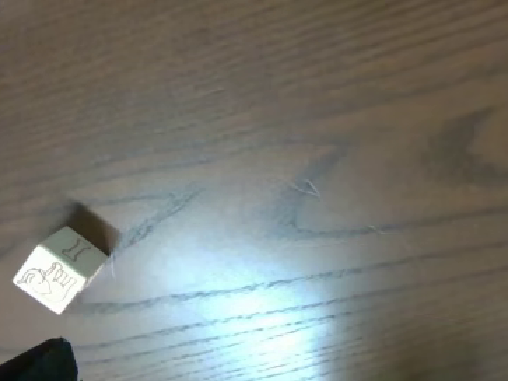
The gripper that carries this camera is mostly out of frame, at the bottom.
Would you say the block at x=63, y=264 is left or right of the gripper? left
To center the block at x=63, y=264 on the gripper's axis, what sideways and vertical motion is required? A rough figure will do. left by 12cm, then down by 5cm
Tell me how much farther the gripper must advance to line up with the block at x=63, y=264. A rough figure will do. around 13cm
